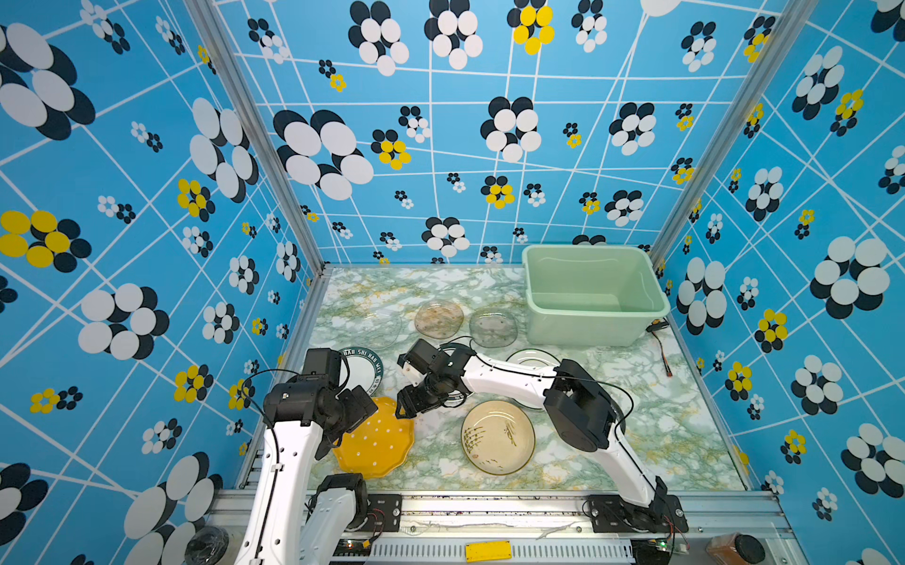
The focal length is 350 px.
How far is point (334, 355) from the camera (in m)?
0.604
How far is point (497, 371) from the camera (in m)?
0.617
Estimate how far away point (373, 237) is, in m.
1.184
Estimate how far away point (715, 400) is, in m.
0.953
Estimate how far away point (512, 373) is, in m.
0.598
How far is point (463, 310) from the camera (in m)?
1.096
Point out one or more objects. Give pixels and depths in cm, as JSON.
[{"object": "small black orange device", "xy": [656, 325], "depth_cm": 105.4}, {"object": "beige bamboo pattern plate", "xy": [498, 437], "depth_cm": 85.5}]
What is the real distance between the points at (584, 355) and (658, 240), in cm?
49.9
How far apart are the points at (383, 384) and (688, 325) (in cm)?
93.1
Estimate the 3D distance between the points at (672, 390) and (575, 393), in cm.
51.0
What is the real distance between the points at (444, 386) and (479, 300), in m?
0.491
